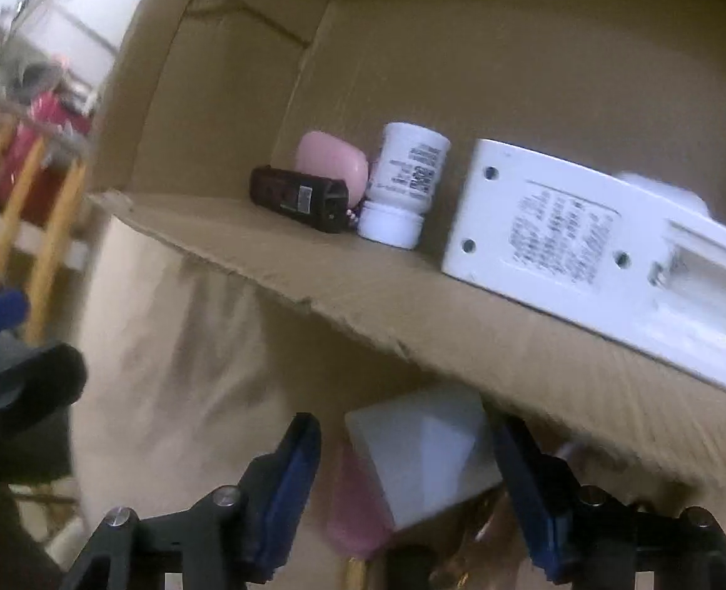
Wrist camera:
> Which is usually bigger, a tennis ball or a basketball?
A basketball
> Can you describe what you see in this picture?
A dark gripper reaches toward a white block near a cardboard box that holds a white bottle, a pink rounded item, a small black item and a white device with a printed label.
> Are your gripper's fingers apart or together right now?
My gripper is open, with its fingers apart.
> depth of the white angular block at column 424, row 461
approximately 3.9 inches
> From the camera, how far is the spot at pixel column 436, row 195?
approximately 5.9 inches
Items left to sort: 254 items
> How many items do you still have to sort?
I still have 254 items to sort.
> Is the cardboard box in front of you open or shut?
The cardboard box is open.
